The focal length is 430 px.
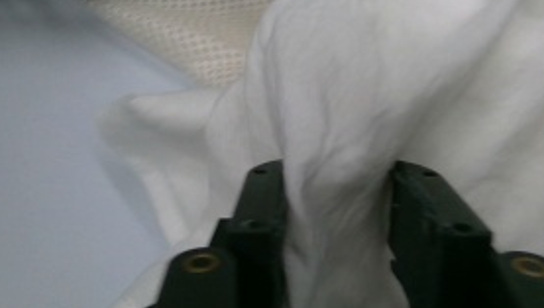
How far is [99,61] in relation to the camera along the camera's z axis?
19.3cm

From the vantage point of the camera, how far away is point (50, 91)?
0.189 metres

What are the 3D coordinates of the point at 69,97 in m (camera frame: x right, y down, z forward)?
(-0.085, -0.024, 0.186)

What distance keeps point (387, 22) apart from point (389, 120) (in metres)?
0.032

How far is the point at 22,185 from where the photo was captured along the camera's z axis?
16.6 cm

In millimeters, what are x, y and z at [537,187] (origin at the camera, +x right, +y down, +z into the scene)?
(75, 9, 116)

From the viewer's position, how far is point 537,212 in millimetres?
112

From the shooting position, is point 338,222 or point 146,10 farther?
point 146,10

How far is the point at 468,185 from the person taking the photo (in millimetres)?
114

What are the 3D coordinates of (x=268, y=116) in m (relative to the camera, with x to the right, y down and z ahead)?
(-0.001, -0.010, 0.114)

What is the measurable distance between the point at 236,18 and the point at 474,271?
5.93 inches

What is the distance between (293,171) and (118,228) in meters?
0.085

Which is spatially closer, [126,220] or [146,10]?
[126,220]

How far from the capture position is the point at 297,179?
93mm

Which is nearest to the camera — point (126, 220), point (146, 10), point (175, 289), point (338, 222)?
point (175, 289)

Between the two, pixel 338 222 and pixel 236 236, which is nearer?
pixel 236 236

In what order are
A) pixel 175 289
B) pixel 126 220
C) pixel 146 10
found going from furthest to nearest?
pixel 146 10, pixel 126 220, pixel 175 289

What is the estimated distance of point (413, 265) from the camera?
0.081 metres

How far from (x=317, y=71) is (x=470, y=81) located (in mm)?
48

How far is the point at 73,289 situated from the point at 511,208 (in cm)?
13.7

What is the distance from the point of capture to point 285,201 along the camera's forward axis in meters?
0.090

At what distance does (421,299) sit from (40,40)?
0.665ft

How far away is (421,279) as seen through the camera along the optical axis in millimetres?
77
